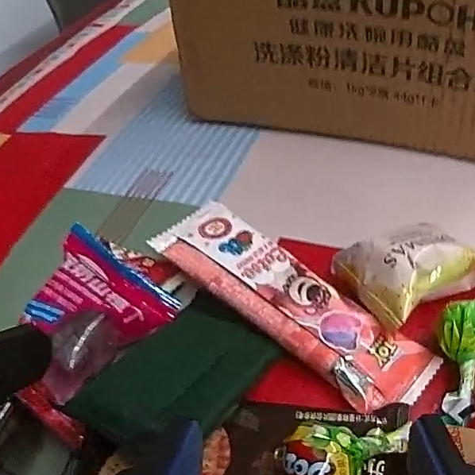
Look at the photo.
Pulled directly away from the camera, would the pink wafer bar lead the way ahead of the red lollipop at 321,465? -> yes
When the pale bag at 409,269 is dragged toward the photo's centre, which side of it leads, right or left? -> left
Which side border of the image, right or left, has less space between it and the green lollipop at 469,334? -> right
From the camera's viewpoint, on which side of the red lollipop at 321,465 is the green lollipop at 469,334 located: right or left? -> right
